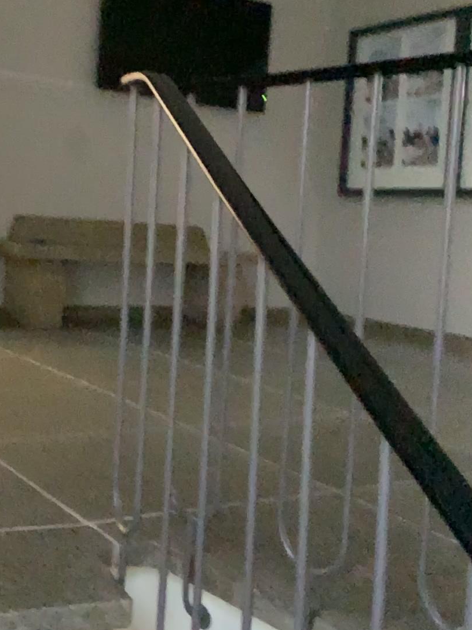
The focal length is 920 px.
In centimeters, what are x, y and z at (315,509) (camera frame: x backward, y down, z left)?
(-215, 44, -18)

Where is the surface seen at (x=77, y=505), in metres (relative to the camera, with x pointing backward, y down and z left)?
(-2.05, 0.42, 0.35)

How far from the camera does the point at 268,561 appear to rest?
78.0 inches

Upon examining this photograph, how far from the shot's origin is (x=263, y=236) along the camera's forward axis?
43.8 inches

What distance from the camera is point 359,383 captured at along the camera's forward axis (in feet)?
3.26

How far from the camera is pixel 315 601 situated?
1.76 m

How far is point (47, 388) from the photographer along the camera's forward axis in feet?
10.9

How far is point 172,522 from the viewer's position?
1951mm

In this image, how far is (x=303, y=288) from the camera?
42.1 inches

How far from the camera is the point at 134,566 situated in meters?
1.85

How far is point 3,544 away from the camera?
1765mm
